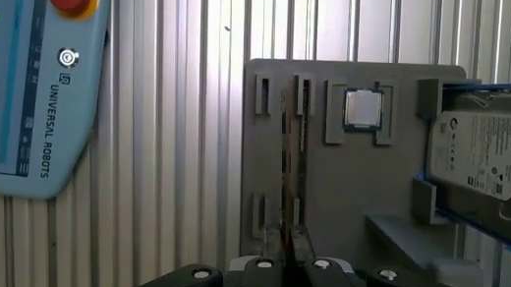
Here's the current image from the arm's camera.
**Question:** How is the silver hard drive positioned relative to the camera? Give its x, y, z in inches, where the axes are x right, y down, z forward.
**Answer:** (6.5, 1.1, 10.4)

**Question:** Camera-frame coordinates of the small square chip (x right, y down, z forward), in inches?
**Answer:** (3.8, -0.8, 13.6)

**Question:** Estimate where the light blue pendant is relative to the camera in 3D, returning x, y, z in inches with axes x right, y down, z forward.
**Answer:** (-8.0, -3.0, 12.6)

